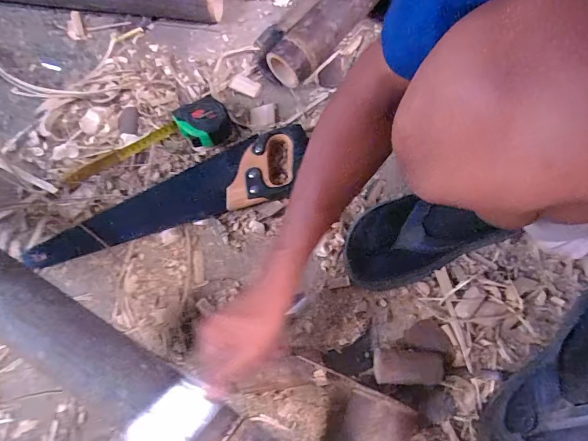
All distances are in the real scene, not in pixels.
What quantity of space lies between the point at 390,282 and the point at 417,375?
12.9 centimetres

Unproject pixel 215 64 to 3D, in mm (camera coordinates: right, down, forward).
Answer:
(-140, -278, 709)

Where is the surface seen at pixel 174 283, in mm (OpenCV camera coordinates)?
(-173, 91, 579)

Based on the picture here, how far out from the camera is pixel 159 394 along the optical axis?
1.316 feet

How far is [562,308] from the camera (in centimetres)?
52.1

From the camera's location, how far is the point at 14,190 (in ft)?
2.15

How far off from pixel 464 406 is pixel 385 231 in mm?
240

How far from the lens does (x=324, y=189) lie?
386 mm

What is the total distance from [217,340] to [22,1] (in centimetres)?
78.4

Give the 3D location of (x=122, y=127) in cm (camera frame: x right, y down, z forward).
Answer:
(-28.8, -15.7, 67.7)

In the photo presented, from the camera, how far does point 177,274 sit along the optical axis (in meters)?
0.58

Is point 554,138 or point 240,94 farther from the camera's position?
point 240,94

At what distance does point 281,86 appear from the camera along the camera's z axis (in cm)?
69.0

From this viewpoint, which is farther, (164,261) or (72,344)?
(164,261)

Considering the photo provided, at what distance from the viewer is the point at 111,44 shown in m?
0.75

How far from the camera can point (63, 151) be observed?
2.170ft

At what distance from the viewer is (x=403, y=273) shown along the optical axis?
1.803ft

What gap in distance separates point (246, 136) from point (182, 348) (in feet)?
1.11

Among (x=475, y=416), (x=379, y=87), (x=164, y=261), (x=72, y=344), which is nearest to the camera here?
(x=379, y=87)

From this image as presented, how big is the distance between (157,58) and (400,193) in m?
0.50

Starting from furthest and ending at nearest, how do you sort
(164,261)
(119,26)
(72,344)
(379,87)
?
(119,26)
(164,261)
(72,344)
(379,87)

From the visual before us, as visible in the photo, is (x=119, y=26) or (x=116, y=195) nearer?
(x=116, y=195)

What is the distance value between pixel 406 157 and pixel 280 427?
0.42m
